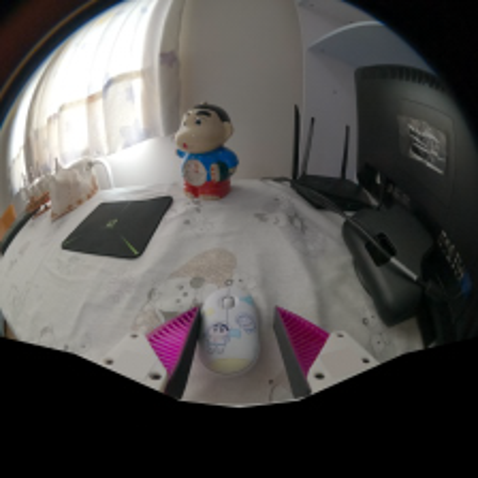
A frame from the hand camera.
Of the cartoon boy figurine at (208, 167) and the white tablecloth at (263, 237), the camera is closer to the white tablecloth.
